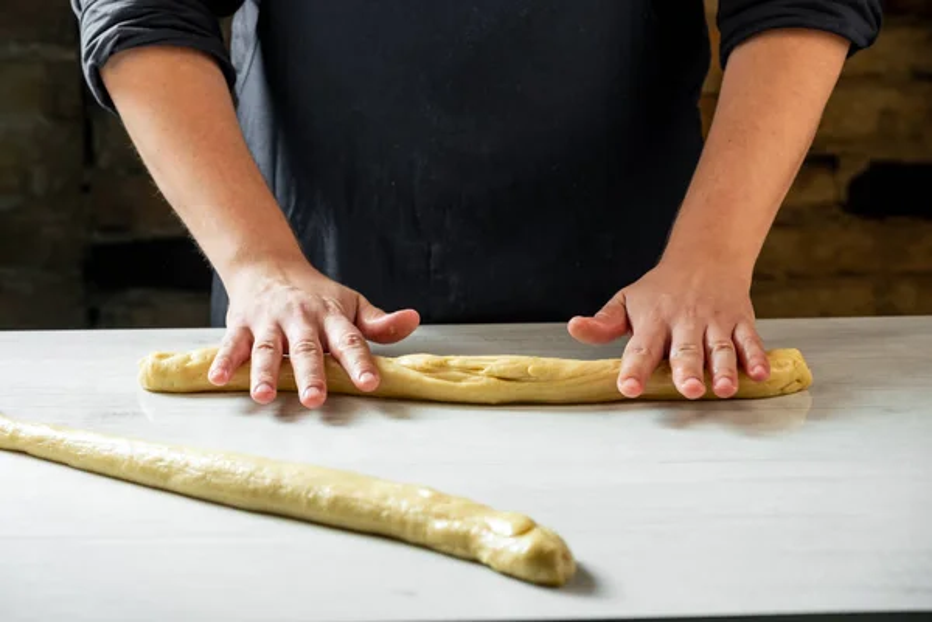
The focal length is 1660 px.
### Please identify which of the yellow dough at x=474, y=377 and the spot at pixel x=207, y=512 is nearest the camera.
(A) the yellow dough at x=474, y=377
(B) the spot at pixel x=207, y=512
B

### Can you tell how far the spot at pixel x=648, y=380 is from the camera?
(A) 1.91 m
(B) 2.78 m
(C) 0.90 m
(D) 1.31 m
D

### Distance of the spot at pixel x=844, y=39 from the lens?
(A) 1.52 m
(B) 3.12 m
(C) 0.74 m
A

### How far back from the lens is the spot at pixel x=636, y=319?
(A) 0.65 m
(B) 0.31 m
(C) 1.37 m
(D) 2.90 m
C

